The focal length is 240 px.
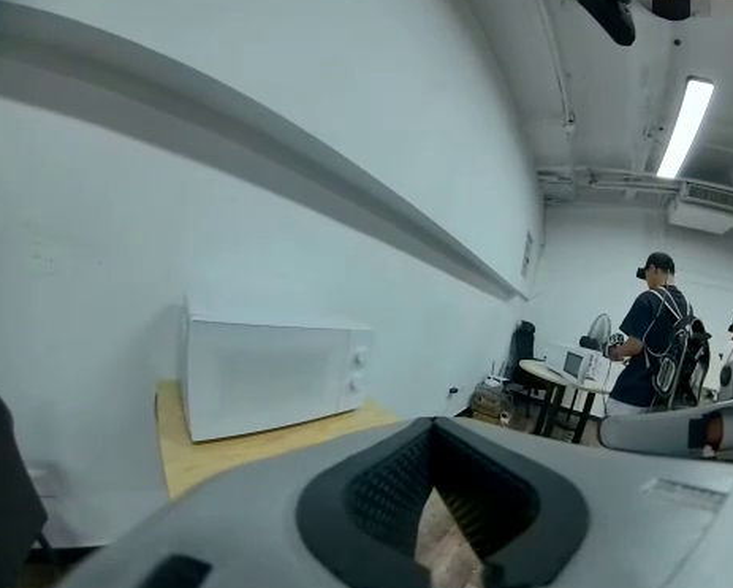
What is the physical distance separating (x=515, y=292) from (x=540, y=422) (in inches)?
61.23

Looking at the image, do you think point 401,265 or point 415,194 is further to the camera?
point 401,265

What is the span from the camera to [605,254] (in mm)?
2327

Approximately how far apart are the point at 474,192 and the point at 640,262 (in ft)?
10.198

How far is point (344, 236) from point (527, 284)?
2871mm

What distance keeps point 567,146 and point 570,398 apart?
10.822 ft

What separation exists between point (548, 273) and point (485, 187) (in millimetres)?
2392

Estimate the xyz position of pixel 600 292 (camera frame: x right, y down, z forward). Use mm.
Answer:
(3214, -60, 2321)

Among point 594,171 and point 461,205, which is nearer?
point 461,205

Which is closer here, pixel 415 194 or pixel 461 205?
pixel 415 194

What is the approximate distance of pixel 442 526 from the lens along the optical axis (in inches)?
35.90

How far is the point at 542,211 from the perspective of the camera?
2.898 metres

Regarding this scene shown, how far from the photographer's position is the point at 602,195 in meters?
2.314

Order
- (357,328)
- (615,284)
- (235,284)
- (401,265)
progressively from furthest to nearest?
(615,284)
(401,265)
(235,284)
(357,328)

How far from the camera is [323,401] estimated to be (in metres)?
0.606

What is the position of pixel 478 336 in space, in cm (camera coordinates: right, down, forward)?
(108.3, 42.1, 212.0)

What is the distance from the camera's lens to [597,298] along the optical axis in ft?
7.672

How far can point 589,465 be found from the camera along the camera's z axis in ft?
0.126

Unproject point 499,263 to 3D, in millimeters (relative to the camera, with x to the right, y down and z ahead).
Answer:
(1135, -275, 1841)

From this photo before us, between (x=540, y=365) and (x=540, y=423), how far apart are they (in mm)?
644

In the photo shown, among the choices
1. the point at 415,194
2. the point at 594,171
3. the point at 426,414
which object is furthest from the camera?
the point at 594,171

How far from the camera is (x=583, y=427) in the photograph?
4.670 ft

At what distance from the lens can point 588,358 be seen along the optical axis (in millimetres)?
1187
